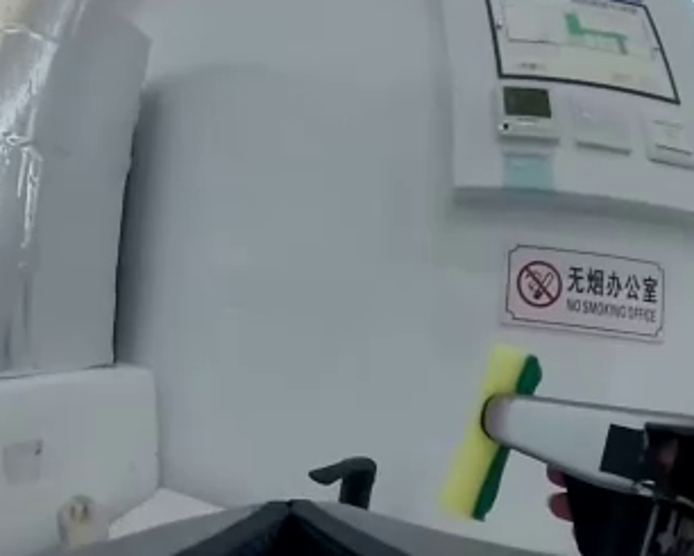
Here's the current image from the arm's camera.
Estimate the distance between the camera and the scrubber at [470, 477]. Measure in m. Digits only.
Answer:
0.159
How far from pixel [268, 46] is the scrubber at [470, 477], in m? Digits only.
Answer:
0.787
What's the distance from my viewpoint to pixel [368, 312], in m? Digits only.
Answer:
0.519
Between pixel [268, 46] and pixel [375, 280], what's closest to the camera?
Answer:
pixel [375, 280]
